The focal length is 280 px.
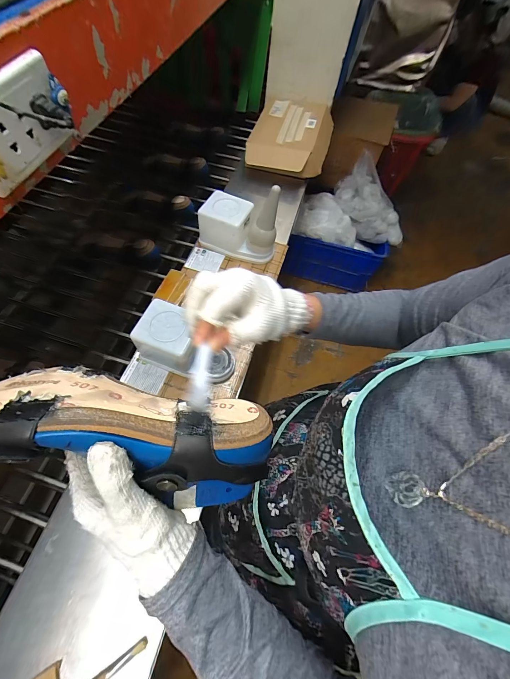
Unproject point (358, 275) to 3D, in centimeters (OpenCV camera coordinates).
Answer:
(57.6, -37.0, 163.4)

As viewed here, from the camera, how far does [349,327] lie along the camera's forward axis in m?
0.37

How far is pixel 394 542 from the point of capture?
18.2 centimetres

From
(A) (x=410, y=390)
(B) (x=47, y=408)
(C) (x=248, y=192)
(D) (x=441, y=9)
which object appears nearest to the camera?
(B) (x=47, y=408)

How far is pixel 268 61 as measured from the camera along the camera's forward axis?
105.0 centimetres

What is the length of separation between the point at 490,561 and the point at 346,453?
0.241 ft

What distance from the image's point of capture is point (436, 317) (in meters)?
0.32

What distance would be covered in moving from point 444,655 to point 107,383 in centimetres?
25.4

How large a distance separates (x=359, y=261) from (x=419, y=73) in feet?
4.37

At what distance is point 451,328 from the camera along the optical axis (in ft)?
0.75

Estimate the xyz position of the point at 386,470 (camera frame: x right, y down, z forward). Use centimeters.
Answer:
(9.1, 9.2, 20.7)

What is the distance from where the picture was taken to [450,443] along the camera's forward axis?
178 millimetres

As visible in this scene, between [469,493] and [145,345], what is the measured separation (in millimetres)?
469

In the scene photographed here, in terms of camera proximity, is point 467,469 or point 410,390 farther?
point 410,390

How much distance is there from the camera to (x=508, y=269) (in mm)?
241

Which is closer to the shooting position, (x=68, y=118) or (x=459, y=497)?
(x=459, y=497)

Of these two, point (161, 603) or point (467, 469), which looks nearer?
point (467, 469)

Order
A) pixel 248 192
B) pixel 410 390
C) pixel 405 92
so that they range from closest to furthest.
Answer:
pixel 410 390, pixel 248 192, pixel 405 92

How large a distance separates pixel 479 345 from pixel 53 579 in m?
0.62

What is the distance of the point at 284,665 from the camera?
0.23m

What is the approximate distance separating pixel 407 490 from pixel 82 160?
1.27 m

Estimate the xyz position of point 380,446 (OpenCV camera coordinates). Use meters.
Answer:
(0.092, 0.080, 0.221)

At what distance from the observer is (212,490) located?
26.0 centimetres
